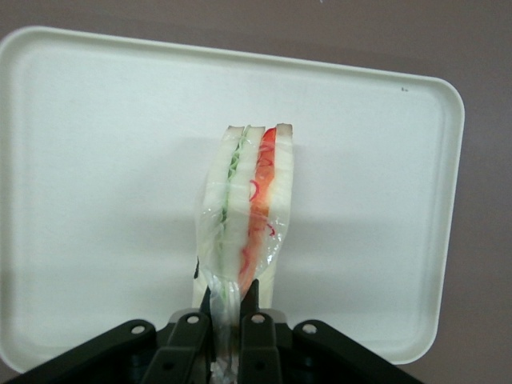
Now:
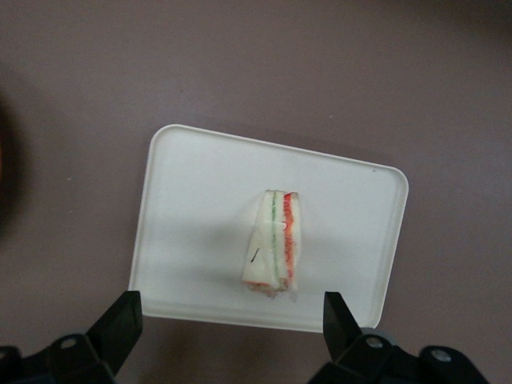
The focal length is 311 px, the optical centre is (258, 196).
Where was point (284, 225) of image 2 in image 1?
[252, 189]
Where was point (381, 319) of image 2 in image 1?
[436, 332]
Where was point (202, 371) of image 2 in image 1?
out of view
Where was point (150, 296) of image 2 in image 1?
[43, 339]
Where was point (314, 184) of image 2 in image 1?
[304, 120]
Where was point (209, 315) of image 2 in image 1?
hidden
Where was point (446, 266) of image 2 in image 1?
out of view
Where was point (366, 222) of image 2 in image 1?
[399, 176]
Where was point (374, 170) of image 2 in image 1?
[404, 88]
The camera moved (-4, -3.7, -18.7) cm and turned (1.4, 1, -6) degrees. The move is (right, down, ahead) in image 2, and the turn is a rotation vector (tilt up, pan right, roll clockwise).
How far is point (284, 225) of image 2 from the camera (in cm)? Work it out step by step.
In image 1: (252, 189)
Lens distortion: small
Without the rotation = (252, 189) rotated by (-1.4, -1, 6) degrees = (247, 196)
Parallax in x = 247 - 284 = -37 px
Pixels from centre = 247 - 258 = -11 px
Depth = (focal length * move right - pixels from centre * move ahead) / parallax = (311 * (-4) - (-11) * (-18.7)) / (-37) = (-1244 - 205.7) / (-37) = -1449.7 / (-37) = 39.2 cm
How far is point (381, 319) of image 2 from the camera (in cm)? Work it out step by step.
In image 1: (436, 332)
Lens distortion: small
Without the rotation = (436, 332) rotated by (-1.4, -1, 6) degrees = (415, 358)
Parallax in y = 358 - 319 = 39 px
Pixels from centre = 358 - 196 = 162 px
Depth = (focal length * move down - pixels from centre * move ahead) / parallax = (311 * (-3.7) - 162 * (-18.7)) / 39 = (-1150.7 - (-3029.4)) / 39 = 1878.7 / 39 = 48.2 cm
